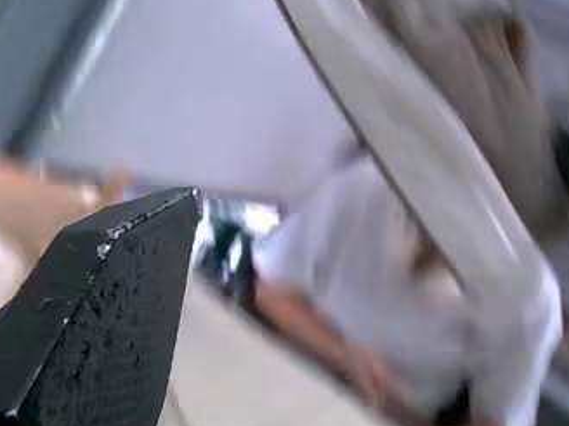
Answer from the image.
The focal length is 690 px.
[request] Please report the distance between the lens and the spot at pixel (118, 317). (Unit: millimeters)
[reply] 76 millimetres.
[request] what depth is the spot at pixel (295, 277) at
(Unit: millimeters)
[reply] 1031 millimetres.
[request] Q: distance between the spot at pixel (85, 348) and the spot at pixel (156, 411) (millimeters)?
[reply] 24 millimetres.
[request] Depth estimate for the spot at pixel (444, 350), please. (Unit: millimeters)
[reply] 1018 millimetres.
